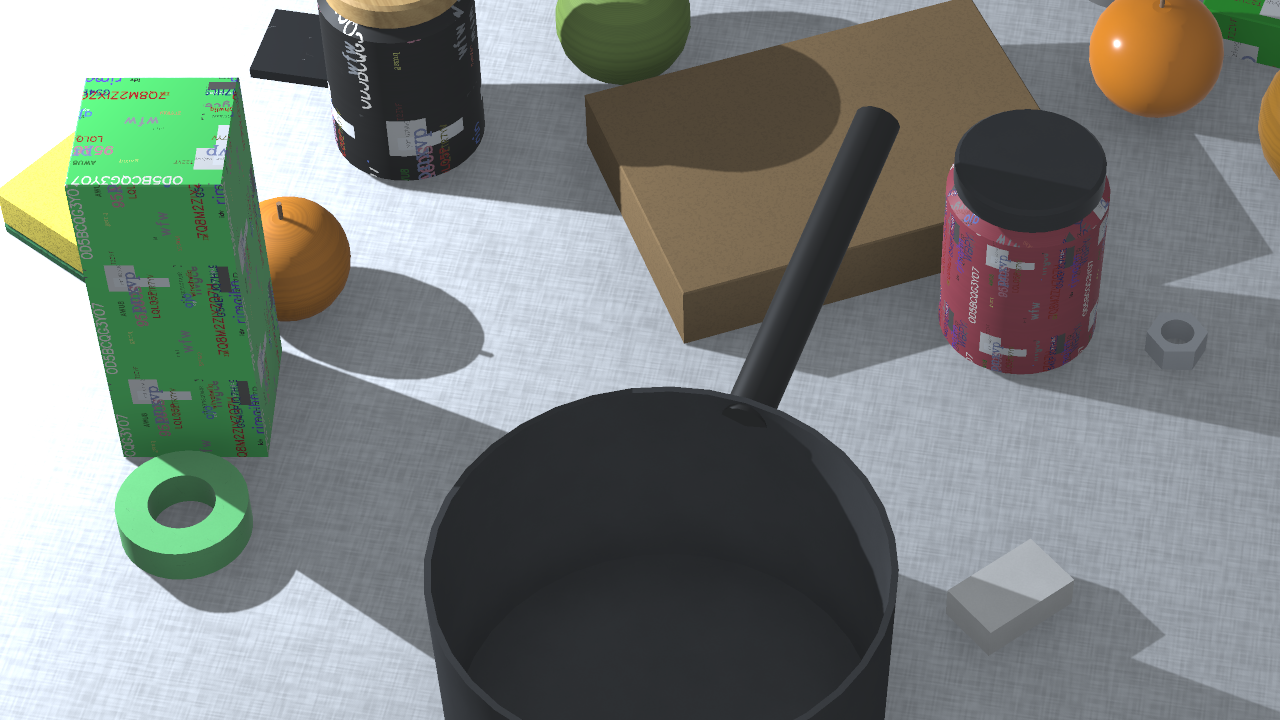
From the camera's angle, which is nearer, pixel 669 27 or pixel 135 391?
pixel 135 391

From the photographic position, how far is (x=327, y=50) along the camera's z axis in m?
1.659

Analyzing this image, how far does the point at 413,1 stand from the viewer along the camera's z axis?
1.616 metres

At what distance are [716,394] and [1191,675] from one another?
25.1cm

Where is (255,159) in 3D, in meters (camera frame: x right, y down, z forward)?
(-0.200, -0.105, 1.719)

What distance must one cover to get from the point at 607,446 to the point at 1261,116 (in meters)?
0.409

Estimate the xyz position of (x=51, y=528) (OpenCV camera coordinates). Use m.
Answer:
(-0.278, 0.080, 1.557)

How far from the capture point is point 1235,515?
1.544 metres

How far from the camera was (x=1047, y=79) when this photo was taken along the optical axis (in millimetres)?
1744

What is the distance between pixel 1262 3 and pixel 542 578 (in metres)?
0.520

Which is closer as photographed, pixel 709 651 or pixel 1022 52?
pixel 709 651

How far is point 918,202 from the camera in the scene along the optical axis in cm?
163.5

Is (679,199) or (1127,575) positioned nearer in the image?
(1127,575)

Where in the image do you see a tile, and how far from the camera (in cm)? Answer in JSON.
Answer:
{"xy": [291, 50], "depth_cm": 176.5}

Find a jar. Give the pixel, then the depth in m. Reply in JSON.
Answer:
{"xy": [1023, 241], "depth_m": 1.533}

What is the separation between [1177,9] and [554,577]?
1.480 feet

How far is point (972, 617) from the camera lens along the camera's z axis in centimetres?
148.9

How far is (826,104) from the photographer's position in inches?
66.27

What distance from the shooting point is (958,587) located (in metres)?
1.499
